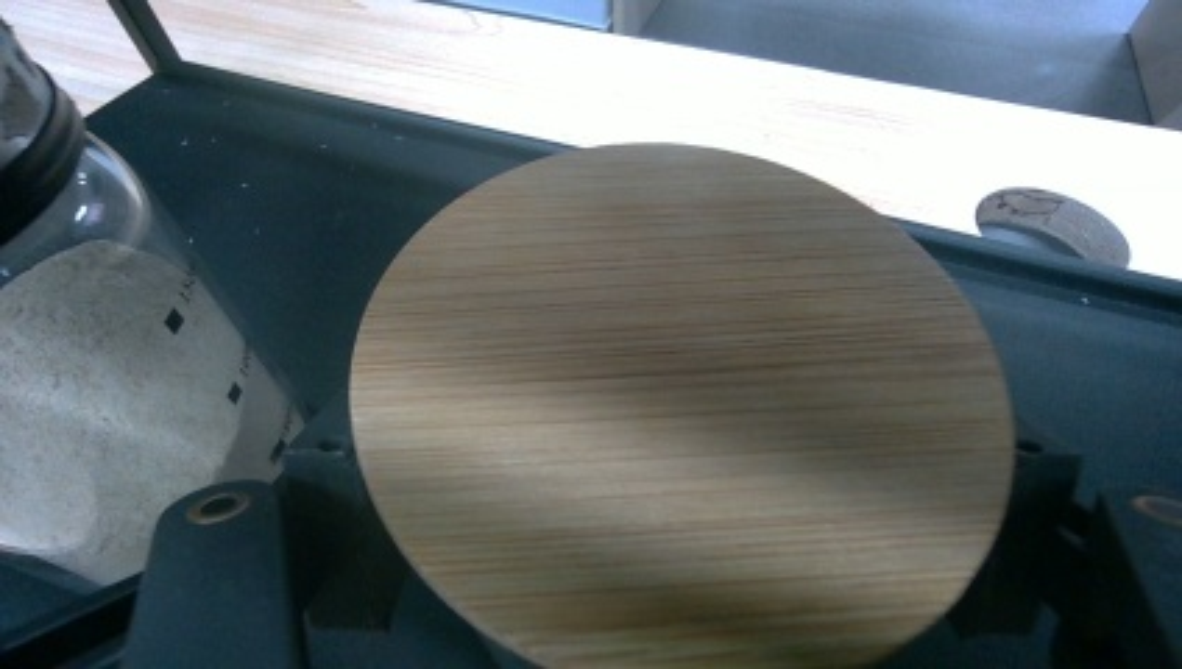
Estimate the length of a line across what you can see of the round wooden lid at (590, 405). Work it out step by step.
True span ≈ 5.8 cm
Endpoints: (352, 405), (1007, 405)
Span in pixels = 1007 − 352 = 655 px
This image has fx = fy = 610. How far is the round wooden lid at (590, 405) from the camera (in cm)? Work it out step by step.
Distance = focal length × true span ÷ span in pixels = 610 × 5.8 ÷ 655 = 5.4 cm
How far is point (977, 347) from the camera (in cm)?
5.6
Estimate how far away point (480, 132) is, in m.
0.215
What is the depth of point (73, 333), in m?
0.081
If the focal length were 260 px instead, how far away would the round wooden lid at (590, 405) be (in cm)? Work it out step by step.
Distance = focal length × true span ÷ span in pixels = 260 × 5.8 ÷ 655 = 2.3 cm
